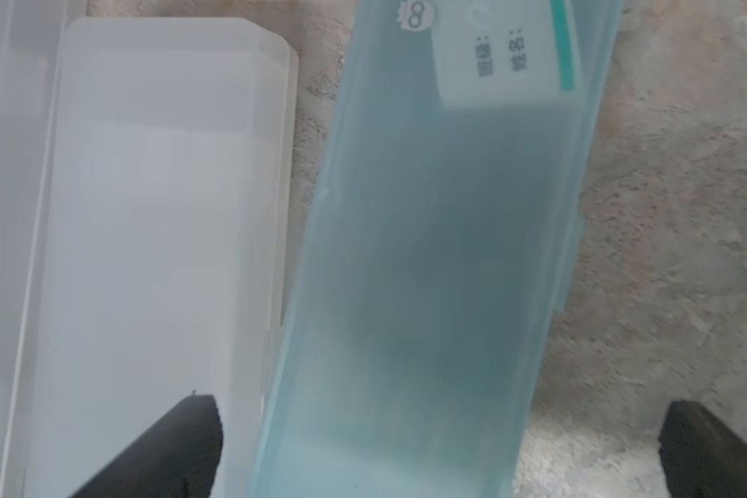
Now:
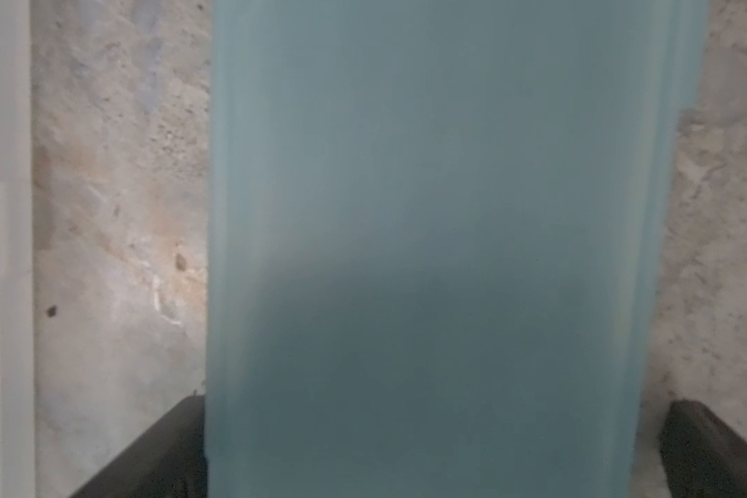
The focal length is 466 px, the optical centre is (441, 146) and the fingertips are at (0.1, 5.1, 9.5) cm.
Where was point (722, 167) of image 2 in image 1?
[722, 323]
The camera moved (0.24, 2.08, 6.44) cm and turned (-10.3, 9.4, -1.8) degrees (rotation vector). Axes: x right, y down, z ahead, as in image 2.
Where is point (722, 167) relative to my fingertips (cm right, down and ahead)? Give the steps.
Same point in image 1: (722, 323)
Lens distortion: small
With the camera's turn undone = (722, 323) rotated by (10.3, -9.4, 1.8) degrees = (612, 229)
Disparity in x = 612 - 722 = -110 px
Pixels from centre = 612 - 441 = 171 px
Depth = (focal length * move right - pixels from centre * move ahead) / disparity = (466 * 0.24 - 171 * 6.44) / (-110) = (111.84 - 1101.24) / (-110) = -989.4 / (-110) = 9.0 cm
Right of the camera = (x - centre x) * depth / focal length = (722 - 441) * 9.0 / 466 = 5.4 cm
Down from the camera = (y - centre y) * depth / focal length = (167 - 146) * 9.0 / 466 = 0.4 cm
From the fingertips = (right, down, depth) - fingertips = (5.4, 0.4, 9.0) - (0.1, 5.1, 9.5) = (5.3, -4.7, -0.5) cm
Between the fingers? no
